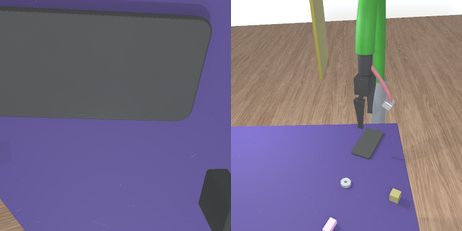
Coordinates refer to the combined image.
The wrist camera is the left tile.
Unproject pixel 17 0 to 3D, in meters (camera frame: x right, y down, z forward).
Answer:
(-0.061, -0.071, 0.162)

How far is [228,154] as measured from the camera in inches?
9.45

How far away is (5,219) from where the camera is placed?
1.187 m

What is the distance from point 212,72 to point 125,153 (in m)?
0.092

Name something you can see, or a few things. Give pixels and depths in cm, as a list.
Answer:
- phone (84, 63): 17.8 cm

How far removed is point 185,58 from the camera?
18.4 cm

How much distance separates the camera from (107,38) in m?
0.171

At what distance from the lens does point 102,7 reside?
17.0 cm

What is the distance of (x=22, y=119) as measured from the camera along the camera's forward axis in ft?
0.664

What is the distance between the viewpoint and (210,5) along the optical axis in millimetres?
177

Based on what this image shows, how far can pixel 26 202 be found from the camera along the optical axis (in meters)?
0.245

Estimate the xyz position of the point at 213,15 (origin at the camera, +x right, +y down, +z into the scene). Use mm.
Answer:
(64, -65, 180)
